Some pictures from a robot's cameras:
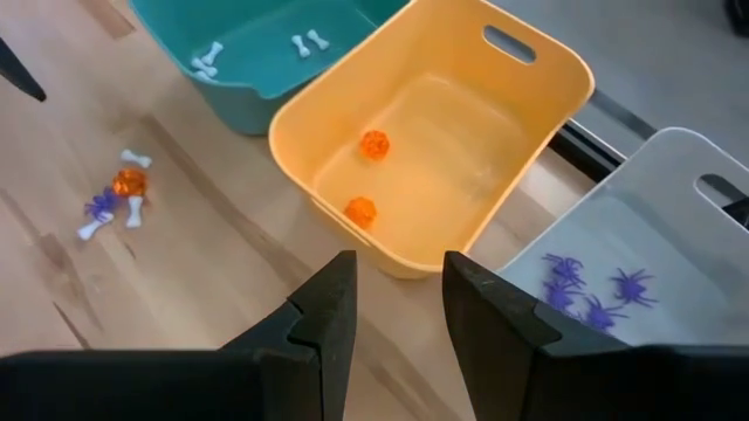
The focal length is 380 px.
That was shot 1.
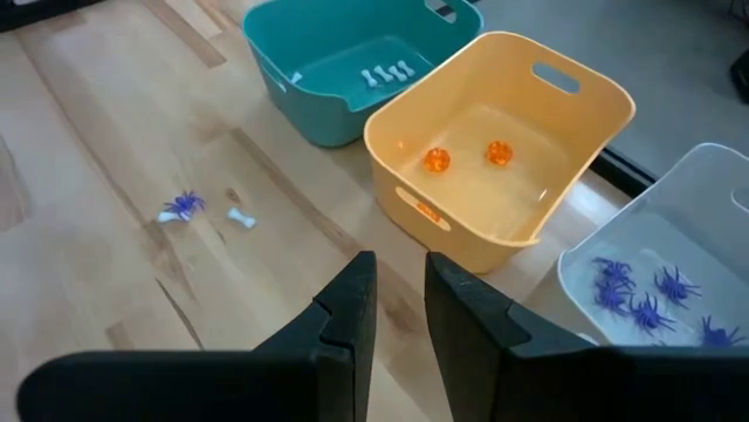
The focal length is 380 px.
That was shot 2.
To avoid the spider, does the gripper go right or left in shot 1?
left
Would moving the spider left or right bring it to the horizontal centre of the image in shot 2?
left
